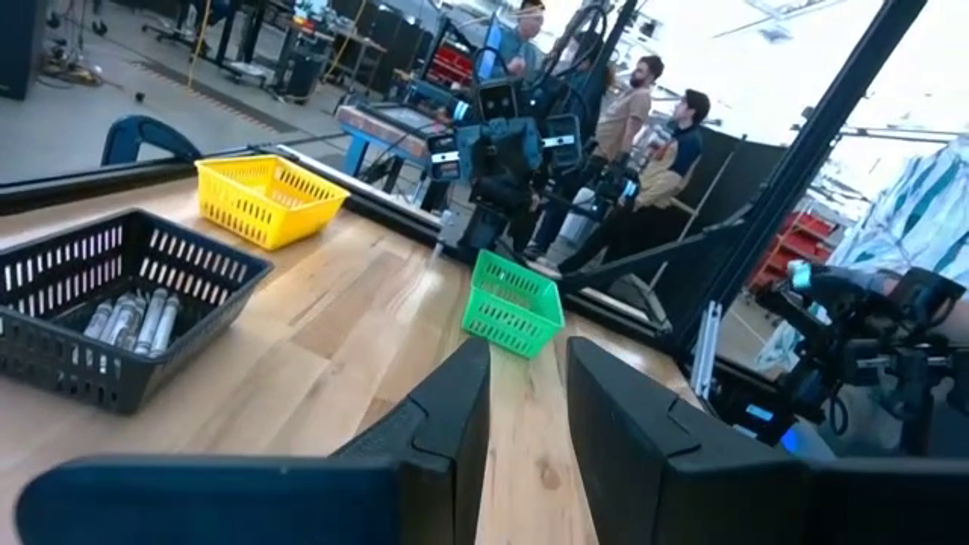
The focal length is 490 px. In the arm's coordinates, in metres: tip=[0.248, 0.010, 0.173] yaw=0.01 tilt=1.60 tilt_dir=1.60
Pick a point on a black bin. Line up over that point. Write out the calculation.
Black bin: pixel (126, 255)
Where the gripper would land: below the image
Gap right in the image: about -0.239 m
Gap up in the image: about 0.250 m
Image right, in the arm's axes = (cos(yaw), sin(yaw)) = (cos(0.01), sin(0.01)) = (1.000, 0.010)
Image up, in the arm's axes = (-sin(yaw), cos(yaw)) = (-0.010, 1.000)
Move = gap right * image right + gap up * image up = -0.239 * (1.000, 0.010) + 0.250 * (-0.010, 1.000) = (-0.241, 0.248) m
New position = tip + move = (0.248, 0.010) + (-0.241, 0.248) = (0.007, 0.258) m
Distance to move = sqrt((-0.241)^2 + 0.248^2) = 0.346 m
Lined up before the move (within 0.02 m)? 0.346 >= 0.02, so no
